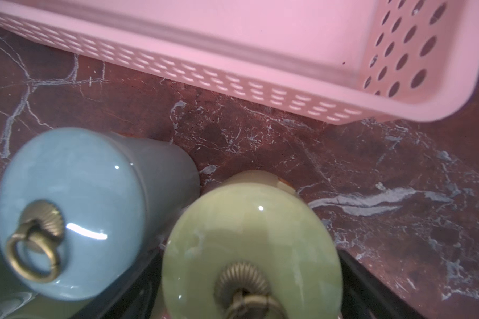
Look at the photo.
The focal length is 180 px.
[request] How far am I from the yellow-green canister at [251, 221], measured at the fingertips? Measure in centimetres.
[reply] 3.7
